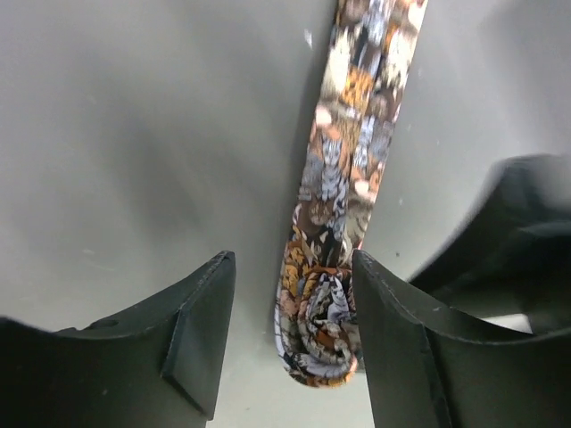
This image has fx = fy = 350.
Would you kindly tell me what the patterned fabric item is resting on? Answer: On a plain, pale grey surface.
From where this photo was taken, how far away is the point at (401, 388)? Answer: 8.2 cm
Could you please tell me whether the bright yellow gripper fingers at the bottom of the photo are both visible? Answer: Two gripper fingers are visible, but they are black rather than bright yellow.
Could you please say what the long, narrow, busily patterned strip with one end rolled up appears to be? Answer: It appears to be a necktie with a cat print.
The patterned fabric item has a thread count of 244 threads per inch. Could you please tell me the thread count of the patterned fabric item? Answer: 244 threads per inch.
